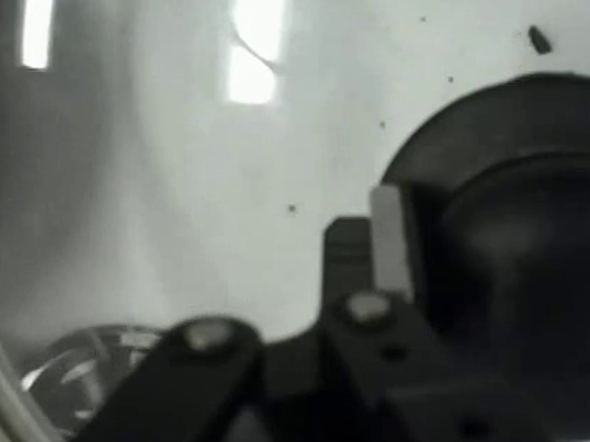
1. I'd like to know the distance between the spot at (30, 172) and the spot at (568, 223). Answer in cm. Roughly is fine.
Approximately 19 cm
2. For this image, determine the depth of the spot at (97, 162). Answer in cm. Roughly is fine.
Approximately 29 cm
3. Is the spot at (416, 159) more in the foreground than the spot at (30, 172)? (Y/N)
Y
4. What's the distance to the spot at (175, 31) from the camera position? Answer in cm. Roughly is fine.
Approximately 27 cm
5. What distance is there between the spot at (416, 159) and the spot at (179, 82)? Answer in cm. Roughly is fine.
Approximately 12 cm
